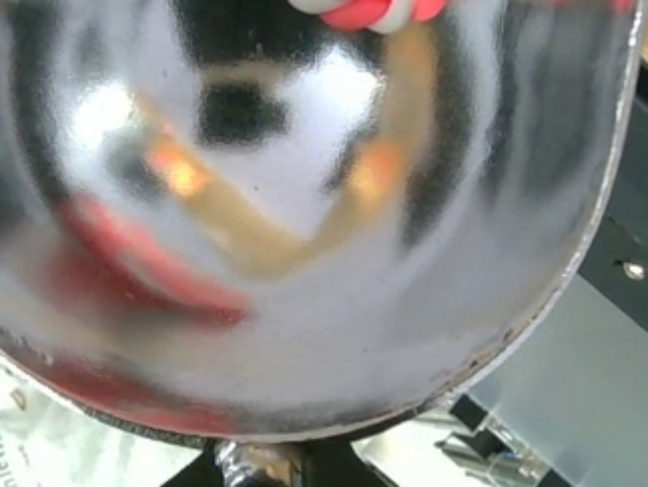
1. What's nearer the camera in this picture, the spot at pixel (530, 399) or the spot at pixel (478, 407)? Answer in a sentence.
Of the spot at pixel (530, 399) and the spot at pixel (478, 407), nearest the camera position is the spot at pixel (530, 399).
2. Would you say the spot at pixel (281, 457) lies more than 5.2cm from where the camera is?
yes
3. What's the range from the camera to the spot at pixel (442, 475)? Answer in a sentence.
The spot at pixel (442, 475) lies at roughly 98.7cm from the camera.
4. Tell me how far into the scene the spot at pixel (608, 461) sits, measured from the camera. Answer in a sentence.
The spot at pixel (608, 461) appears at a camera distance of 59.1cm.
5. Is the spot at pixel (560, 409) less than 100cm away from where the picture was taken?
yes
